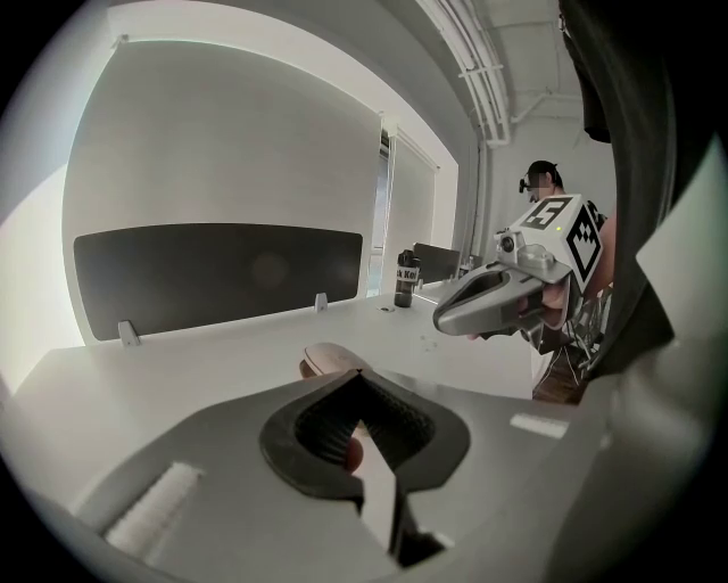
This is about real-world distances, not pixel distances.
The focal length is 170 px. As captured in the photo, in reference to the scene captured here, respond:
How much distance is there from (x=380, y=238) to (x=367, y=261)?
27.1cm

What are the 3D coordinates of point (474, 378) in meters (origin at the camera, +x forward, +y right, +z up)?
(0.295, 0.230, -0.182)

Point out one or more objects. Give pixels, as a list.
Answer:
- case [332,359]

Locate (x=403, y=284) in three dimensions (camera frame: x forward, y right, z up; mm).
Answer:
(625, 148, 23)

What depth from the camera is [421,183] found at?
1.267 metres

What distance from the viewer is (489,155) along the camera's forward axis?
7.280 feet

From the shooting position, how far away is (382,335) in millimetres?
439

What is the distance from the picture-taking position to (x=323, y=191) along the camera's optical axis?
645mm

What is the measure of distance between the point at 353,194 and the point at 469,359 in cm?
79.6

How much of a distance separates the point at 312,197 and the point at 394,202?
626 millimetres

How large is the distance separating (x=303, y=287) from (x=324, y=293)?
0.257 feet

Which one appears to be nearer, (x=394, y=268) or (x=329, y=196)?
(x=329, y=196)

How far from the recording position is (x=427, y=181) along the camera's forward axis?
1.333m

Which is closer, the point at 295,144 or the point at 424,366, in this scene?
the point at 424,366

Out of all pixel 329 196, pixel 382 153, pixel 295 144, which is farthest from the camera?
pixel 382 153

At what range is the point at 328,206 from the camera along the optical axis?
67.8cm

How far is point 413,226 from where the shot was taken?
4.221ft

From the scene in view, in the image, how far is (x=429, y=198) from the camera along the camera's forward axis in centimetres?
142.6
